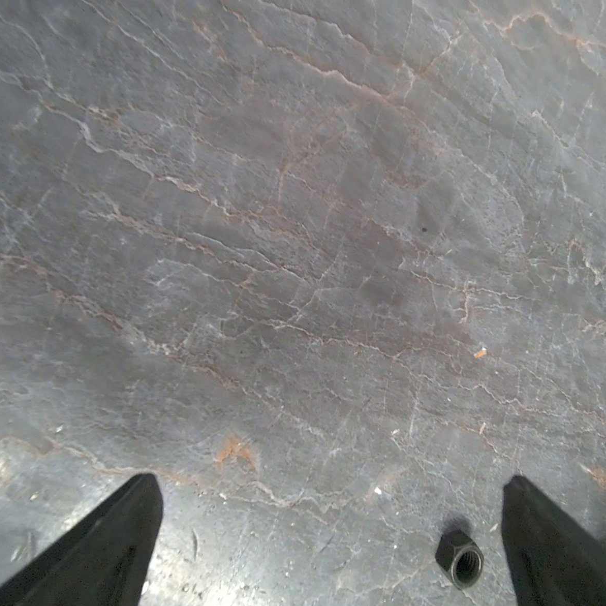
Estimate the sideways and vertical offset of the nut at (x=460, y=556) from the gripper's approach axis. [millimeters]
68mm to the right, 99mm down
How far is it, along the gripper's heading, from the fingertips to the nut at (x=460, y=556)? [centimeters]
4.0cm
